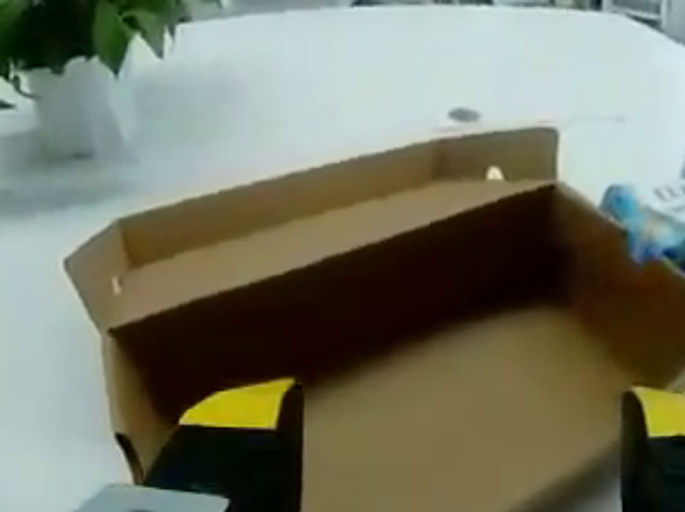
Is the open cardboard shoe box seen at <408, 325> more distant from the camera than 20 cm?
Yes.
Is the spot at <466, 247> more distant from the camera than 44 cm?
No.
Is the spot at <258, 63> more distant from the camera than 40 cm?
Yes.
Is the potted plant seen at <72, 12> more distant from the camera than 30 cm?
Yes.
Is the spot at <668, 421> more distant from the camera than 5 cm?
Yes.
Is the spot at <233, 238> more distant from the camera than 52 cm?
No.
